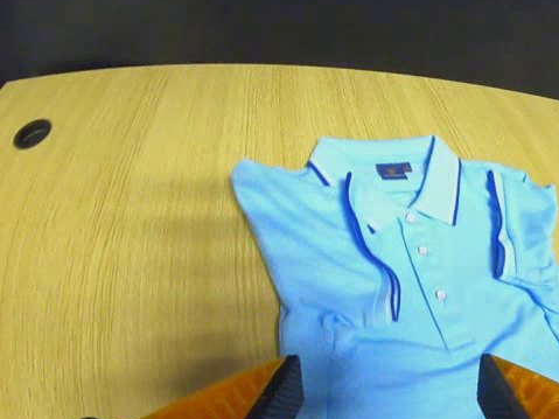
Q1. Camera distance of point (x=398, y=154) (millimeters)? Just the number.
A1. 386

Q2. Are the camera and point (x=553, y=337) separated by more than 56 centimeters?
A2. No

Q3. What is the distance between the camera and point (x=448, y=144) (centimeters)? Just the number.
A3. 41.3

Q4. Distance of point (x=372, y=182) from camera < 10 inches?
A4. No

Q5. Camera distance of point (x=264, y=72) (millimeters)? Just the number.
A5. 482

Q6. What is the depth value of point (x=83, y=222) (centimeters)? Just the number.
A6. 31.9

